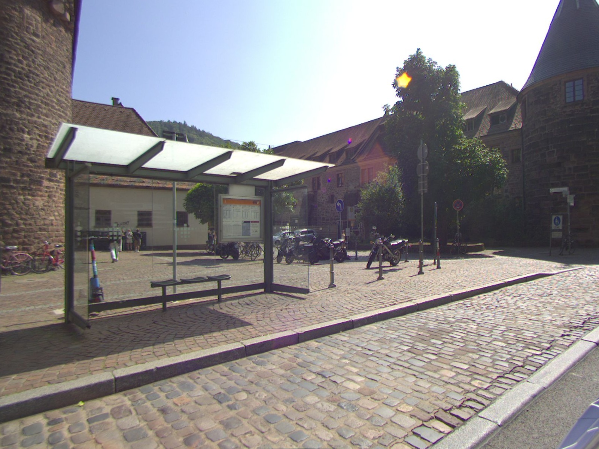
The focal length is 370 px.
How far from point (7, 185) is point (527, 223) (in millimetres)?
33332

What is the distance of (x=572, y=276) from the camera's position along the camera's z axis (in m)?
10.3

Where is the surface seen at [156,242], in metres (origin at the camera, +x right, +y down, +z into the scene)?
(-11.54, 1.39, 30.11)

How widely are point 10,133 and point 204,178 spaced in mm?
10037

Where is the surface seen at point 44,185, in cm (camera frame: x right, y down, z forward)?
(-926, -136, 1362)

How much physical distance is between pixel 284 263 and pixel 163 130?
329 inches

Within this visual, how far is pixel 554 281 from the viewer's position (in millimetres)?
9385

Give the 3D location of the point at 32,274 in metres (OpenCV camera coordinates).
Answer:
(-8.92, 1.60, 12.57)

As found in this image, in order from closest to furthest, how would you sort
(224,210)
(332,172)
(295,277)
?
(224,210), (295,277), (332,172)

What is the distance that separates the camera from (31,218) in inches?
516

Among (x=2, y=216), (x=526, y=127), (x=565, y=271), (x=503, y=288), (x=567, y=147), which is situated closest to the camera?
(x=503, y=288)

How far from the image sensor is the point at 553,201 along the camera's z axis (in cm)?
2603

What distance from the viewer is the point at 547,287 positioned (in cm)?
838

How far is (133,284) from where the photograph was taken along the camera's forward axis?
974 centimetres

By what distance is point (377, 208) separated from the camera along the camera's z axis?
107 feet

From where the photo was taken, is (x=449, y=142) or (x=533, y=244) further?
(x=533, y=244)

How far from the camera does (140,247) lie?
29124 mm

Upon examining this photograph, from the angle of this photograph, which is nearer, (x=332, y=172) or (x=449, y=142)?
(x=449, y=142)

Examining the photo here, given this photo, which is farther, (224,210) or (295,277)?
(295,277)

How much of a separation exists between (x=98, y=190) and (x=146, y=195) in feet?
11.0

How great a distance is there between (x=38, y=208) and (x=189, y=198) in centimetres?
1214

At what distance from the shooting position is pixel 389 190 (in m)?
32.4

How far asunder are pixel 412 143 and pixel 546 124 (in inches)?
460
